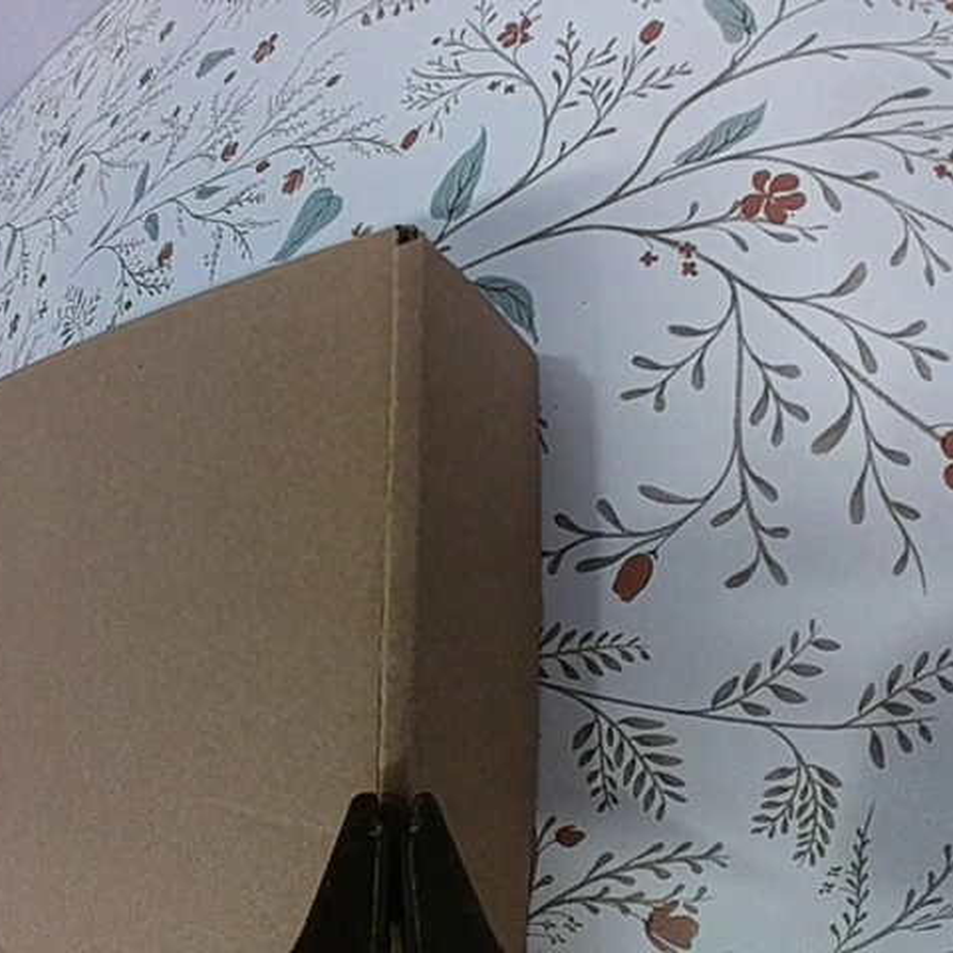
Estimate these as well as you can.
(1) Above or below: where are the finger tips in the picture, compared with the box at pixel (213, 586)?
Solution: below
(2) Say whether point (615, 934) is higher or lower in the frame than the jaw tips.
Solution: lower
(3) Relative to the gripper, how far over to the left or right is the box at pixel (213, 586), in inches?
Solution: left: 1.3
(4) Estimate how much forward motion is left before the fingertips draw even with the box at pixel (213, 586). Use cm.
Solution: 4.2
